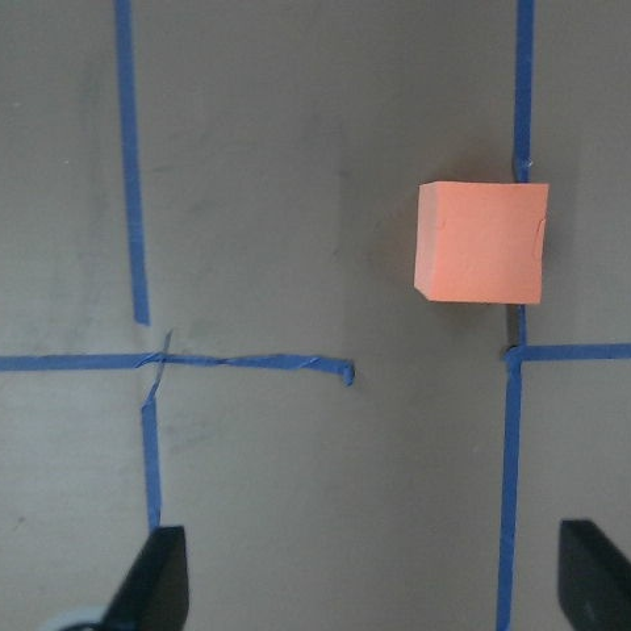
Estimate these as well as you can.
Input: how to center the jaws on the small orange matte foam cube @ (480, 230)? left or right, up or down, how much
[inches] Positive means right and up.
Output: 2.7, 3.4
